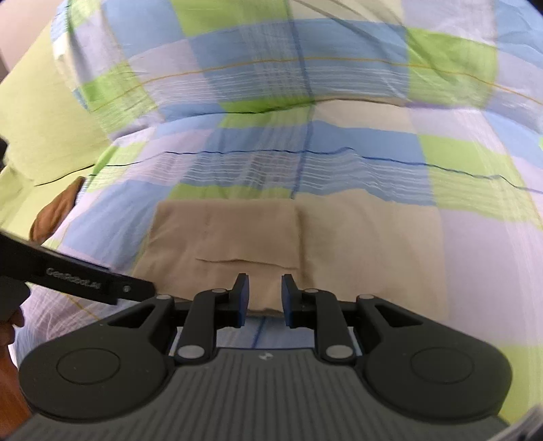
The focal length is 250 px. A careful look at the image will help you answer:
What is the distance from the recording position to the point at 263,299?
0.645 feet

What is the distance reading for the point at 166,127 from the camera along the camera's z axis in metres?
0.458

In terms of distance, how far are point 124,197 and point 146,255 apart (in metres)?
0.146

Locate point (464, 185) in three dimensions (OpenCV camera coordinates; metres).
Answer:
(0.223, -0.043, 0.225)

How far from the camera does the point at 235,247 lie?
0.759 ft

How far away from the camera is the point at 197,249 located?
23.9 cm

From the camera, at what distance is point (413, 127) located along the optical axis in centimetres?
30.2

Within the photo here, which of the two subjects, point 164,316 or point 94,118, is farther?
point 94,118

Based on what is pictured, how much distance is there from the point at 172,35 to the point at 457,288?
1.652ft

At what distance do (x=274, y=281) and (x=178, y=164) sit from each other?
250 millimetres

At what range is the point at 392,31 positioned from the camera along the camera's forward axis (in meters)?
0.230

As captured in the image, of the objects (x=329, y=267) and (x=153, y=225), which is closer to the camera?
(x=329, y=267)

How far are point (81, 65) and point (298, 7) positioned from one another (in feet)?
1.570

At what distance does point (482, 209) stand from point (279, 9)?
1.131 feet

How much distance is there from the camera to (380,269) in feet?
0.638

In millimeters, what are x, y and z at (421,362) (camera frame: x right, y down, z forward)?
(37, 34, 47)

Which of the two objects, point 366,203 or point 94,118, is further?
point 94,118

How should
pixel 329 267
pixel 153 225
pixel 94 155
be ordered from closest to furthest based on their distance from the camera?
pixel 329 267, pixel 153 225, pixel 94 155

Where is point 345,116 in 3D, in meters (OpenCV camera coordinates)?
(0.113, -0.158, 0.340)

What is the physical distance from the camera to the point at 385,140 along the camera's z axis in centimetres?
29.5

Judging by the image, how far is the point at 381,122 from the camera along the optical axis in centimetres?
31.9

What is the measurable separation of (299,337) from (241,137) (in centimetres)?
29.1

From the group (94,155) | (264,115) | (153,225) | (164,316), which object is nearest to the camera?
(164,316)
